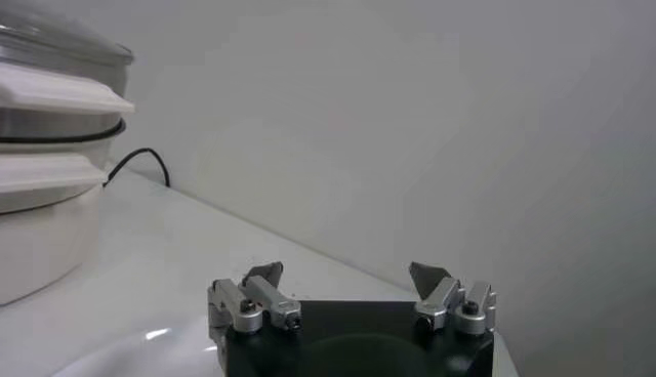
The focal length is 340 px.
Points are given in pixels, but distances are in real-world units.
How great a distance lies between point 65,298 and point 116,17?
0.53 m

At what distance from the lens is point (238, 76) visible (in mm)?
561

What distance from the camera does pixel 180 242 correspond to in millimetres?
458

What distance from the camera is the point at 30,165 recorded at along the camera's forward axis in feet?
0.75

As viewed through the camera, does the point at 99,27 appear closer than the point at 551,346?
No

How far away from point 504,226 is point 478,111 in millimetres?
171

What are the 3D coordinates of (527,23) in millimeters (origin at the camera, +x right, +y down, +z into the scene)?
(254, -217, 432)

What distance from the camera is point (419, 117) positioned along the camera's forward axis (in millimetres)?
489

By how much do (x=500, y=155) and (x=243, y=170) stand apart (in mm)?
405

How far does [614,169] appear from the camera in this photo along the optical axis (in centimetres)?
43.6

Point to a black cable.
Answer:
(146, 150)

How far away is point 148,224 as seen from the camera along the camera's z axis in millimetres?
473

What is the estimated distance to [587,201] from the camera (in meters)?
0.45

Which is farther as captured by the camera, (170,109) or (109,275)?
(170,109)

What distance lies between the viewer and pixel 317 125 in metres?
0.53

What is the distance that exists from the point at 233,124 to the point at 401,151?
285mm

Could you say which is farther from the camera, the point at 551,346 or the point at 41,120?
the point at 551,346

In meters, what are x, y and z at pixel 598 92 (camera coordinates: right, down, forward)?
(0.341, -0.124, 0.425)
